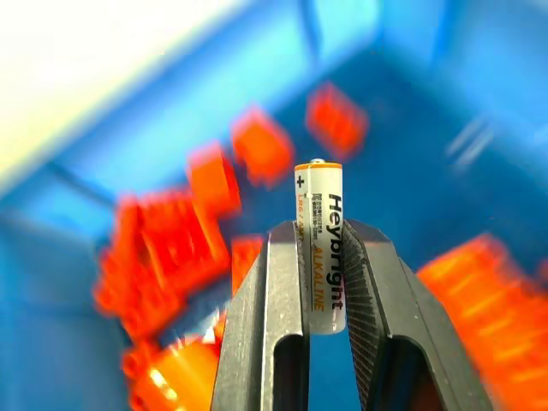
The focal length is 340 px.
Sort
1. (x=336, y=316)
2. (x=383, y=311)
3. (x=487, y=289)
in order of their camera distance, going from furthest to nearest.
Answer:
(x=487, y=289)
(x=336, y=316)
(x=383, y=311)

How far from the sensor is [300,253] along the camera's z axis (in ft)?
0.28

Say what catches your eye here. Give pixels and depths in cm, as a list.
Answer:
- battery [318,244]: 9.4 cm

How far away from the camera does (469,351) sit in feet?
0.39

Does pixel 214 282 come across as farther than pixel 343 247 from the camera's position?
Yes

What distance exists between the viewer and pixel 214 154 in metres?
0.20

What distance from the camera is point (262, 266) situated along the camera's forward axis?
7.5 cm

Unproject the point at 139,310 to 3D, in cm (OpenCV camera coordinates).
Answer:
(-6.6, 5.3, 17.0)

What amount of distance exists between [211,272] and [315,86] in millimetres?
124

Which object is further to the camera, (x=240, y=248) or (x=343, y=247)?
(x=240, y=248)

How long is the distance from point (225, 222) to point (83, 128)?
0.09 meters

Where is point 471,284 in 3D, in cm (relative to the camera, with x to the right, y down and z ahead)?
(7.7, 3.0, 12.7)

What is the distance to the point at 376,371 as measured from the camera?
0.06 m

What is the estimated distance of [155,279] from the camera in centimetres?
17.5

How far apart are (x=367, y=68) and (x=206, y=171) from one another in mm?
111

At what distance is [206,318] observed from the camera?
166 millimetres

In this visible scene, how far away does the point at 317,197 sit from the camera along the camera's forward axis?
0.311 feet

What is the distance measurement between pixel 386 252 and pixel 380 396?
29 mm
